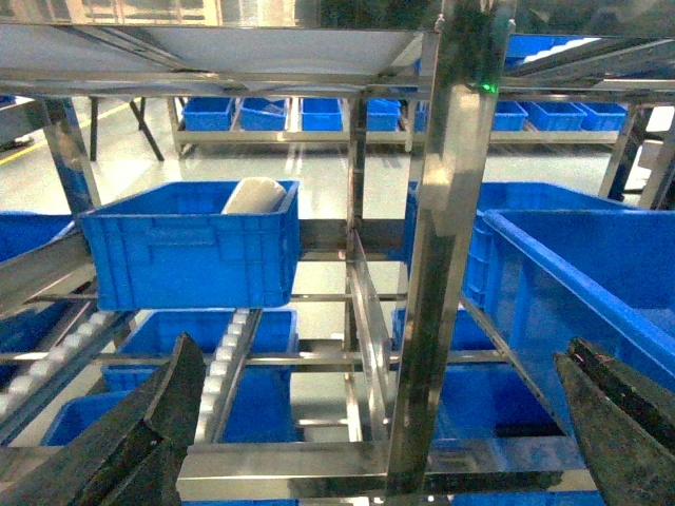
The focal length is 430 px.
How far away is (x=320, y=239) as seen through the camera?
44.73 inches

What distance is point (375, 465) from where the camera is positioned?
1.400 feet

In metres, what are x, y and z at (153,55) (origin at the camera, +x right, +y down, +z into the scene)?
(-0.173, -0.185, 0.380)

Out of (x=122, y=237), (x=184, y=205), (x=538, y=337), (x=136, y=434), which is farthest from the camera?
(x=184, y=205)

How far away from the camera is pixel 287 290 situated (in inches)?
29.63

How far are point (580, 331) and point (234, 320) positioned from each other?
1.682 ft

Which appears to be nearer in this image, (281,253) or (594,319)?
(594,319)

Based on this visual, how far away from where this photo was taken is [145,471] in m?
0.08

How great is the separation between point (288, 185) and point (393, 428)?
30.21 inches

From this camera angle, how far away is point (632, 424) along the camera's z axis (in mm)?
75

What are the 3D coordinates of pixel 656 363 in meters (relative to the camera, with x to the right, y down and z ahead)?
(0.229, 0.075, 0.317)

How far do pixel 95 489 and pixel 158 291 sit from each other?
2.255ft

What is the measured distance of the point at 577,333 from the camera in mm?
431

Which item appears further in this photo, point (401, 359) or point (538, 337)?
point (538, 337)

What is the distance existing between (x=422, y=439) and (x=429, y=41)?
0.32 metres

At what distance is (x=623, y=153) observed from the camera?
104.2 cm

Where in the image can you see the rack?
(443, 211)

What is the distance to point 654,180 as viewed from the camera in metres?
1.05
